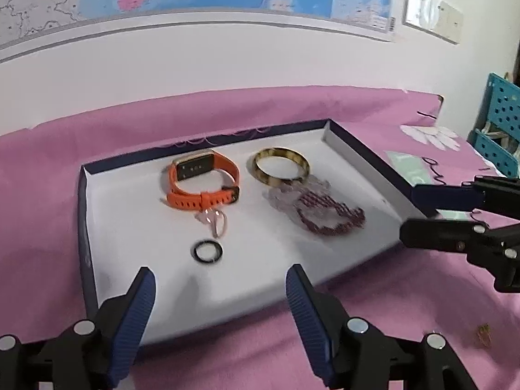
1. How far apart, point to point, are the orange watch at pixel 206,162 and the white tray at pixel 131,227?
About 9.8 centimeters
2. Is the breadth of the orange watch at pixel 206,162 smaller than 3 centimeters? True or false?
False
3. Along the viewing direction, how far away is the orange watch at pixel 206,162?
About 28.0 centimeters
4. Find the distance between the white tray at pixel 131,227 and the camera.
About 23.4 centimeters
